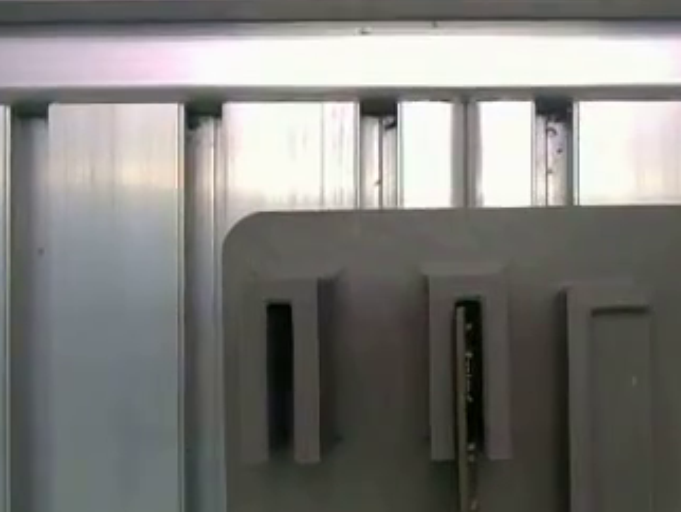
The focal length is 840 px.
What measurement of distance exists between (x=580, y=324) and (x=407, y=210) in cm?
4.5

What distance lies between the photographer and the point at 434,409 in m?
0.17

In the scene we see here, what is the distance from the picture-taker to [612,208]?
0.18 m

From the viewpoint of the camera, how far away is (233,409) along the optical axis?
0.18m

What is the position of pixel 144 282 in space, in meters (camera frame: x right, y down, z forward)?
(-0.044, 0.006, 0.195)

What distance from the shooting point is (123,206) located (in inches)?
7.74

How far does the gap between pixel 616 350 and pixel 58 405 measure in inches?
4.91

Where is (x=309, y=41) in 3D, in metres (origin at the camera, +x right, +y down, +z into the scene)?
(-0.007, -0.049, 0.194)

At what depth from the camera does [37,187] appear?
0.20 metres

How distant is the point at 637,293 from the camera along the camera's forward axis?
0.17 m

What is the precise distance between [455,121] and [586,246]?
0.04 metres

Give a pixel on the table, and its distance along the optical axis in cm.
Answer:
[5, 381], 19.8 cm

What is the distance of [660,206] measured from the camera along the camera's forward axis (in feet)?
0.58

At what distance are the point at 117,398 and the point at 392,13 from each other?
0.11 m

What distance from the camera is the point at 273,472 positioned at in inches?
7.25
